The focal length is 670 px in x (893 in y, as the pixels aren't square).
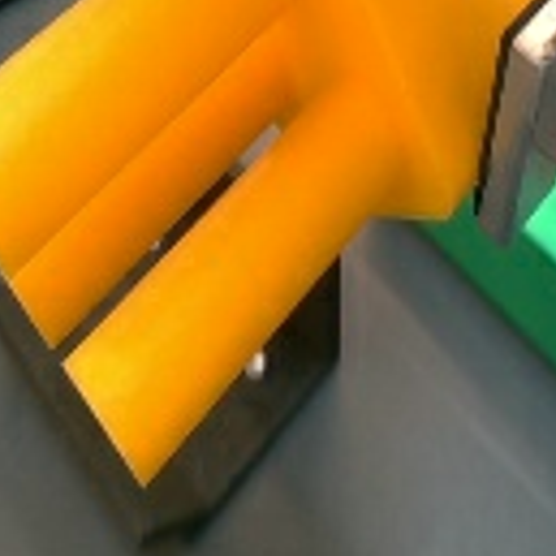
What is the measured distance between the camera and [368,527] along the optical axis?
284 millimetres

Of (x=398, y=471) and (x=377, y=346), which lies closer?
(x=398, y=471)

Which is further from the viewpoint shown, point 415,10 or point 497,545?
point 497,545

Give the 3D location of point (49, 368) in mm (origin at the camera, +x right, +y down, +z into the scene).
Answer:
(-92, 27, 289)

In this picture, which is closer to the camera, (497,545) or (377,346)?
(497,545)

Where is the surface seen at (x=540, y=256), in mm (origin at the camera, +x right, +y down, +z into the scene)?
(114, -7, 281)

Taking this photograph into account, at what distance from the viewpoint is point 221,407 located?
0.304 meters

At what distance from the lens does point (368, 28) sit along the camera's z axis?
11.8 centimetres

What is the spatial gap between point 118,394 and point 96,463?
161 millimetres

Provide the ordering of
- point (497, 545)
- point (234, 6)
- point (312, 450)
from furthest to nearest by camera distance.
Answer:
point (312, 450) → point (497, 545) → point (234, 6)

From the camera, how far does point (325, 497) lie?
0.290 meters

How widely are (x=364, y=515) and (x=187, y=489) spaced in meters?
0.073

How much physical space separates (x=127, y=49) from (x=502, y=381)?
0.245m

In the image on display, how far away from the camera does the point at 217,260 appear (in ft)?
0.398

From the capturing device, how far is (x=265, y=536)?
0.286 metres

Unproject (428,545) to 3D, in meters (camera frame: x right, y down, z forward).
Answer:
(0.062, 0.082, 0.278)

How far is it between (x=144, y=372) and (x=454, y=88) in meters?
0.069

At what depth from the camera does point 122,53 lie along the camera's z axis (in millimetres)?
107

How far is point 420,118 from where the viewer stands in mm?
122

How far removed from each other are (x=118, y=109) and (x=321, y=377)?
8.42 inches

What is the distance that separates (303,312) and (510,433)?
0.331ft

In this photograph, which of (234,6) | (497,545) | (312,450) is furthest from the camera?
(312,450)

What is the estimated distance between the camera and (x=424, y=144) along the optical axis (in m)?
0.124
